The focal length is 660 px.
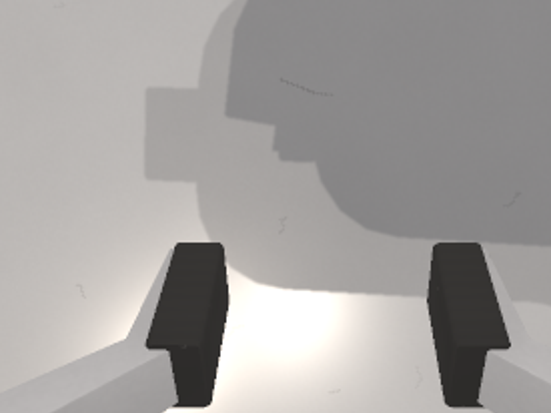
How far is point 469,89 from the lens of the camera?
0.12 meters

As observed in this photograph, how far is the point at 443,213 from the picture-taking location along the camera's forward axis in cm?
12.2

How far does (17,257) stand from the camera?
138 millimetres

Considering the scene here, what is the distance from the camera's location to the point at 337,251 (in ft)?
0.42

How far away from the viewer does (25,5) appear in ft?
0.41
